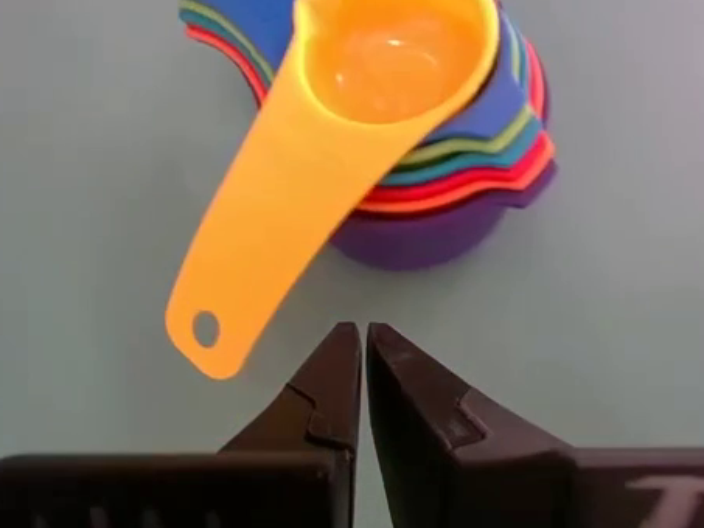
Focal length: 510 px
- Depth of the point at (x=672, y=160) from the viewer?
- 195 mm
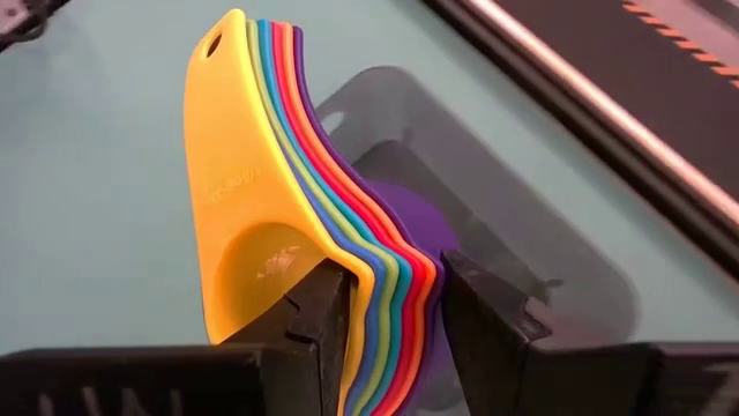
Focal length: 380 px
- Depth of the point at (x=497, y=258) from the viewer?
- 260 mm
